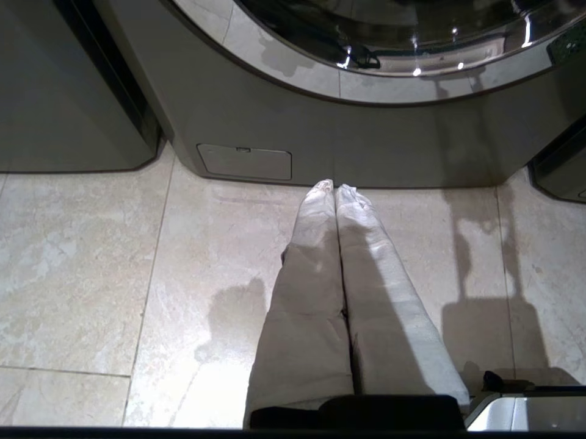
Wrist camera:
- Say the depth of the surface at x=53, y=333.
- around 72.3 centimeters
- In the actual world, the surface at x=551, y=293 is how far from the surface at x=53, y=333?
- around 90.7 centimeters
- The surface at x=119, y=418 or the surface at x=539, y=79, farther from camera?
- the surface at x=119, y=418
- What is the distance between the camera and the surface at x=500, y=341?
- around 70.3 centimeters
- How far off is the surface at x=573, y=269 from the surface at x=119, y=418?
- around 85.5 centimeters
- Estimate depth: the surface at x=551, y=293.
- around 73.3 centimeters
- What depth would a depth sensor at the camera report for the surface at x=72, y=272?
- around 75.3 centimeters
